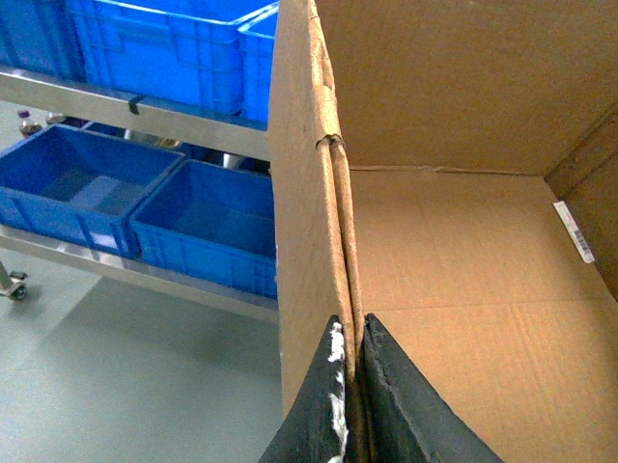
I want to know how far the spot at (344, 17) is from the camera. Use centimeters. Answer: 24.8 centimeters
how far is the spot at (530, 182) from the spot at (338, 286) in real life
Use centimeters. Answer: 38.9 centimeters
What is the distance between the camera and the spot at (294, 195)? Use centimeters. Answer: 16.4 centimeters
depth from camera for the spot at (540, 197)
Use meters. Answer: 0.401 meters
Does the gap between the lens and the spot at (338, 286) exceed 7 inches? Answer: No
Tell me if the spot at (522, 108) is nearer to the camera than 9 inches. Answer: No
